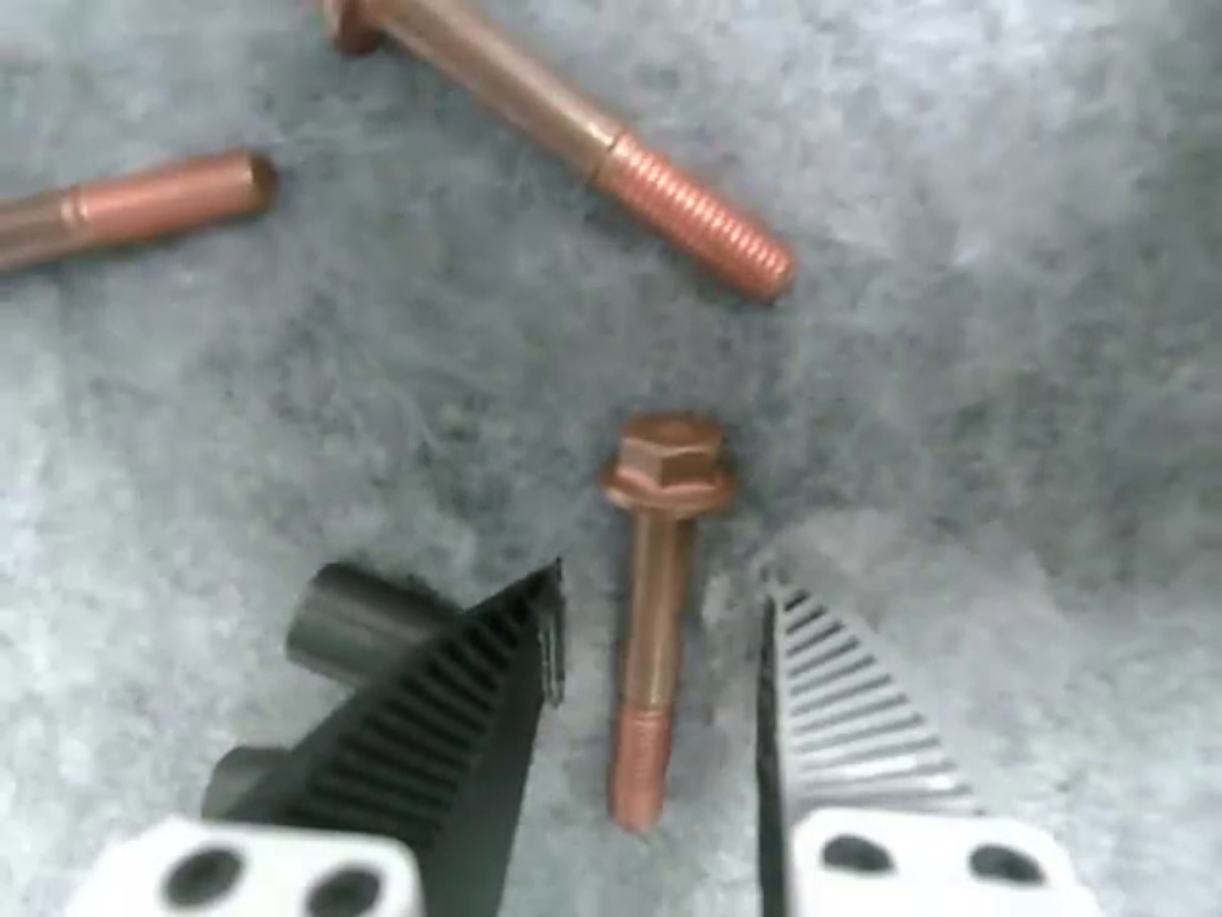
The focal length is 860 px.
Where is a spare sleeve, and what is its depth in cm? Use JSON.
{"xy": [354, 616], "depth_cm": 14.2}
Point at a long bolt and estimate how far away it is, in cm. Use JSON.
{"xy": [575, 144], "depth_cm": 11.6}
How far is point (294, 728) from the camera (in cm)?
16.5
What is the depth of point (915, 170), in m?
0.115
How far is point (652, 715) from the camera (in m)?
0.140
